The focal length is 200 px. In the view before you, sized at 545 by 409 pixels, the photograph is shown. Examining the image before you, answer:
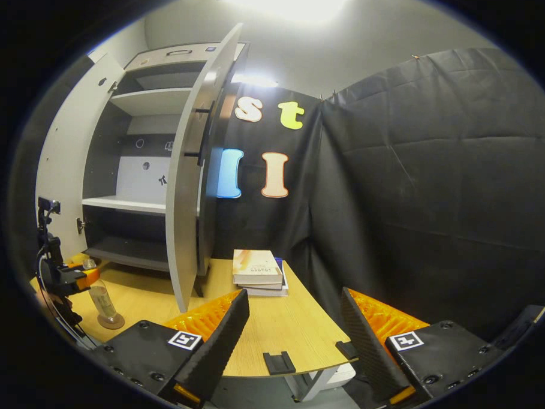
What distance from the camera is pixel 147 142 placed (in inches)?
27.27

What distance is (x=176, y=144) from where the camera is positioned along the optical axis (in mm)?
278

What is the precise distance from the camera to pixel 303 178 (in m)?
1.203

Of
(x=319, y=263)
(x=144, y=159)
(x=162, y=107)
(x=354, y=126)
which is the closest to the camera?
(x=162, y=107)

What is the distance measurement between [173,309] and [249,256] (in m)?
0.407

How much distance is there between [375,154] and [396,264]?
0.564 metres

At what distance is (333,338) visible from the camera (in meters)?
0.403

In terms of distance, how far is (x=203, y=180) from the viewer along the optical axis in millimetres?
505

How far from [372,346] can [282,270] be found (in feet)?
2.417

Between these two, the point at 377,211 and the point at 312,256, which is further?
the point at 312,256

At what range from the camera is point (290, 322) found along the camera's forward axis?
19.29 inches

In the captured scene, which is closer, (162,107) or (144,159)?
(162,107)

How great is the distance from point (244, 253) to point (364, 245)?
55.4cm

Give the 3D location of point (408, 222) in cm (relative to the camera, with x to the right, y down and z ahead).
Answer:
(51.7, 7.4, 59.2)

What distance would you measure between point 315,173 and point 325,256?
0.599m

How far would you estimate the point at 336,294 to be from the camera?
90.3 cm

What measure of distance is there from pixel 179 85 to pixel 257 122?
654 millimetres

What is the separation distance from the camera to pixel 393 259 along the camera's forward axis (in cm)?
64.0

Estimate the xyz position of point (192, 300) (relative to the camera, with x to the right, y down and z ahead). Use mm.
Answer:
(-290, 370, 544)

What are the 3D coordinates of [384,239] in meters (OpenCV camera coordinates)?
(0.473, 0.168, 0.695)

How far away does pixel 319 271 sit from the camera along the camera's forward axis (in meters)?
1.037

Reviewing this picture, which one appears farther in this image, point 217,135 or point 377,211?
point 377,211

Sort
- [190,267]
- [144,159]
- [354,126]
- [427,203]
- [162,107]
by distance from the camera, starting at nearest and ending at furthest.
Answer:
[190,267], [427,203], [162,107], [144,159], [354,126]
